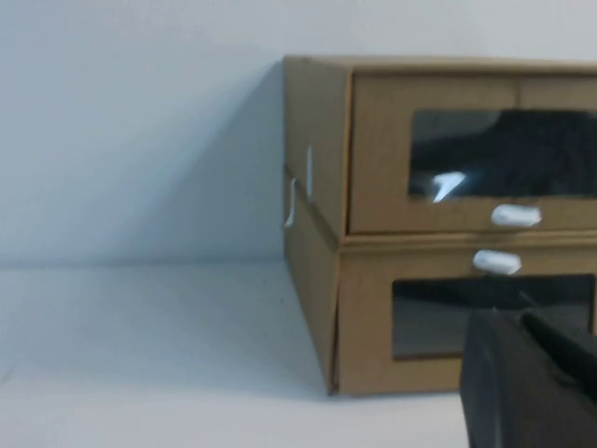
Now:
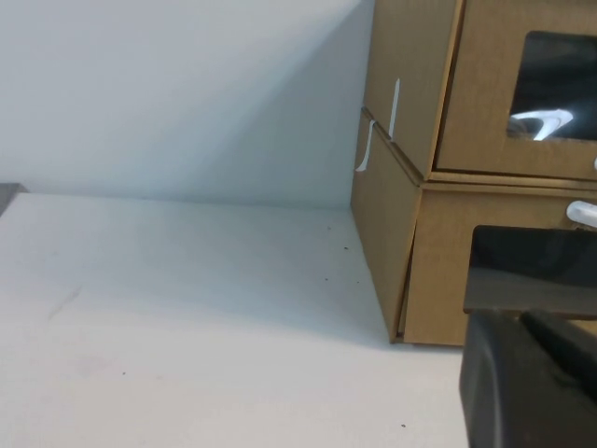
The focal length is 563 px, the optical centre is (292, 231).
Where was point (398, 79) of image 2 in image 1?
[310, 146]
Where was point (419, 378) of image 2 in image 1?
[357, 430]
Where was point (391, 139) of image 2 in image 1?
[309, 201]
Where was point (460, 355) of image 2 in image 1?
[397, 400]
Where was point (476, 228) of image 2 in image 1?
[393, 282]
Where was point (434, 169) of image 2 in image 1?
[347, 234]
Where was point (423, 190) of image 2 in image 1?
[341, 254]
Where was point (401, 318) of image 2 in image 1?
[336, 373]
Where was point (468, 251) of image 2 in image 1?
[389, 305]
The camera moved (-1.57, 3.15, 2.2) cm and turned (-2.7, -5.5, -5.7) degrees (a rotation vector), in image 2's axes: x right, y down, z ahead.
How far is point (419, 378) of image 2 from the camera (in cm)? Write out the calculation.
Match in image 1: (357, 430)
Lens distortion: small
Corrected for the turn = (357, 430) rotated by (2.7, 5.5, 5.7) degrees = (392, 411)
Parallax in y = 411 - 378 = 33 px
Pixels from centre = 411 - 231 = 180 px
Depth = (focal length · move down - pixels from centre · move ahead) / parallax = (563 · 3.15 - 180 · 2.2) / 33 = (1773.45 - 396) / 33 = 1377.45 / 33 = 41.7 cm
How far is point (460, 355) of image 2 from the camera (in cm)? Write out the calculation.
Match in image 1: (397, 400)
Lens distortion: small
Corrected for the turn = (397, 400) rotated by (2.7, 5.5, 5.7) degrees = (436, 387)
Parallax in y = 387 - 355 = 32 px
Pixels from centre = 387 - 231 = 156 px
Depth = (focal length · move down - pixels from centre · move ahead) / parallax = (563 · 3.15 - 156 · 2.2) / 32 = (1773.45 - 343.2) / 32 = 1430.25 / 32 = 44.7 cm
